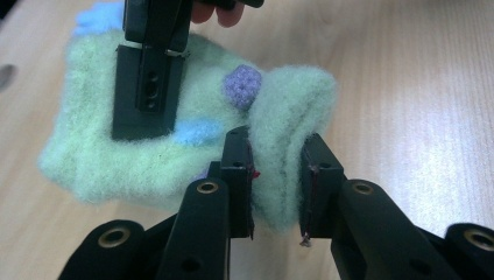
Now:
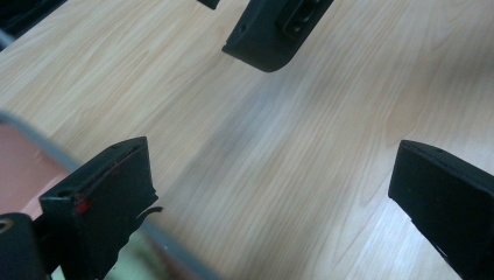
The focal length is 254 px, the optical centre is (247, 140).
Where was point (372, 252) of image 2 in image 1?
out of view
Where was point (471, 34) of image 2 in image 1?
[362, 32]
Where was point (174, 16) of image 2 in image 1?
[12, 143]
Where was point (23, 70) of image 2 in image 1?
out of view
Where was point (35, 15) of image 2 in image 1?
out of view
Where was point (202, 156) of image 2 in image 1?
out of view
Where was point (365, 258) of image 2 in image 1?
out of view
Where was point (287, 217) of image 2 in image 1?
out of view
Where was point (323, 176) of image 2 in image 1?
out of view
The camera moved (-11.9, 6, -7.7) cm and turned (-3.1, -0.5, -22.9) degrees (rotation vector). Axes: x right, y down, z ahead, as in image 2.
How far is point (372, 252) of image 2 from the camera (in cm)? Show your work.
Match in image 1: out of view, so can't triangulate
Estimated depth ≈ 18.4 cm
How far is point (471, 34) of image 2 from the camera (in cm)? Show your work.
Match in image 1: (362, 32)
Lens distortion: small
Without the rotation = (362, 32) rotated by (3.1, 0.5, 22.9) degrees = (403, 71)
Shift in x = 403 − 471 = -68 px
Pixels from centre = 403 − 247 = 156 px
Depth = (focal length × move right − pixels from centre × move ahead) ÷ shift = (254 × (-11.9) − 156 × (-7.7)) ÷ (-68) = (-3022.6 − (-1201.2)) ÷ (-68) = -1821.4 ÷ (-68) = 26.8 cm
